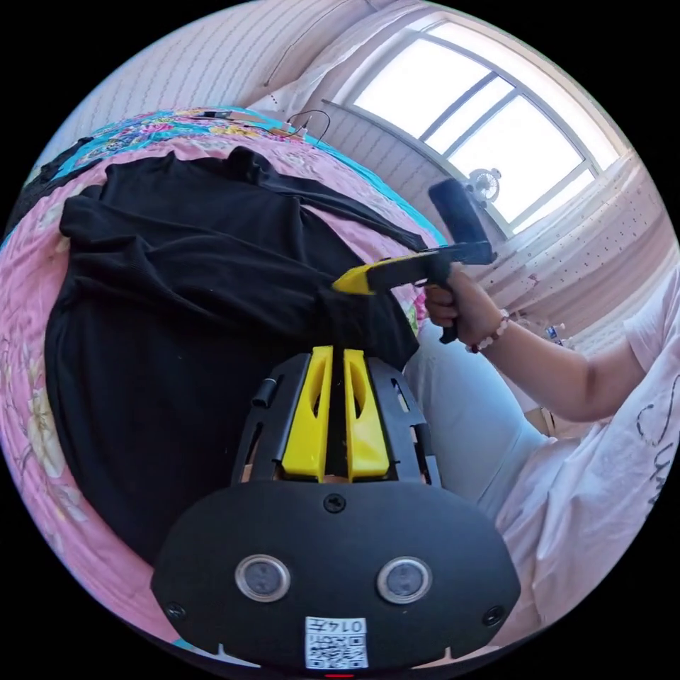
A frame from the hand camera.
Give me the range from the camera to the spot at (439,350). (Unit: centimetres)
52.4cm
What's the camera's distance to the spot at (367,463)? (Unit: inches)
2.5in
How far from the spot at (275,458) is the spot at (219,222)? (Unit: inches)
15.5in
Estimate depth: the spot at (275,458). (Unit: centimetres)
6.2cm
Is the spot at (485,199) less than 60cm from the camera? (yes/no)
no
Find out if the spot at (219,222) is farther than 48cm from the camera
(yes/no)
no
